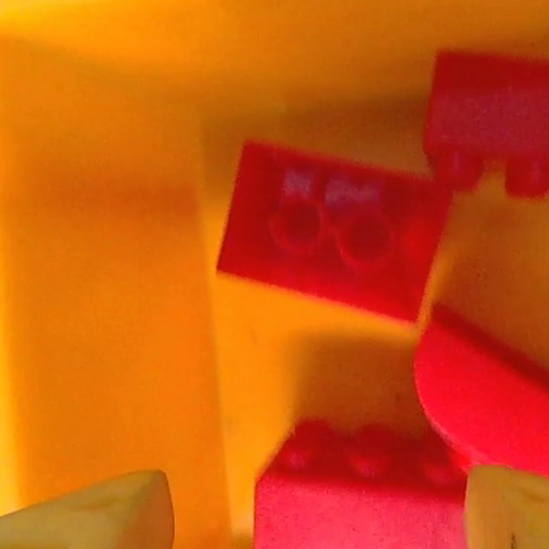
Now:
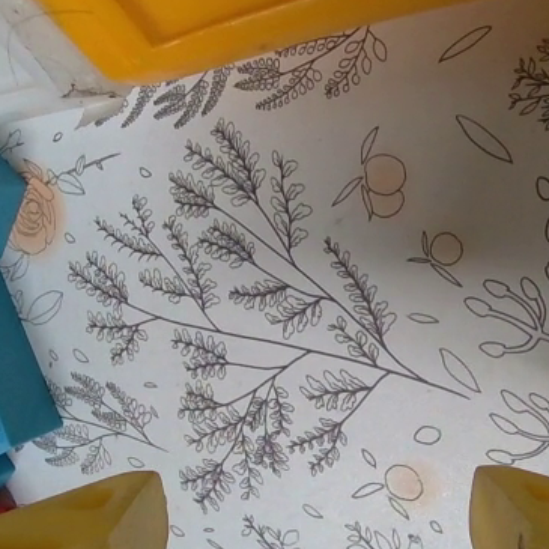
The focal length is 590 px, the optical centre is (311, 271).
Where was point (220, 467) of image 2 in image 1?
out of view
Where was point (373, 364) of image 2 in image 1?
out of view
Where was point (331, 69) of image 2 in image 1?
out of view
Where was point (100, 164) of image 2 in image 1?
out of view
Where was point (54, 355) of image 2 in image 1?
out of view
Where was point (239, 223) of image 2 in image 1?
out of view
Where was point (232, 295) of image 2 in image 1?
out of view
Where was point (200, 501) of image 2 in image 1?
out of view
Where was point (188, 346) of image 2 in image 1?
out of view
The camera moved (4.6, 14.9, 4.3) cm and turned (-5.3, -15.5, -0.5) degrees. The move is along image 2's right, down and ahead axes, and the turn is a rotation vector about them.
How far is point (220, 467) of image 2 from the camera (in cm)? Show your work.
Same point in image 1: out of view, so can't triangulate
Depth by eye ≈ 16.1 cm
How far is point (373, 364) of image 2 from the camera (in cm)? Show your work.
Same point in image 1: out of view, so can't triangulate
Depth by eye ≈ 13.3 cm
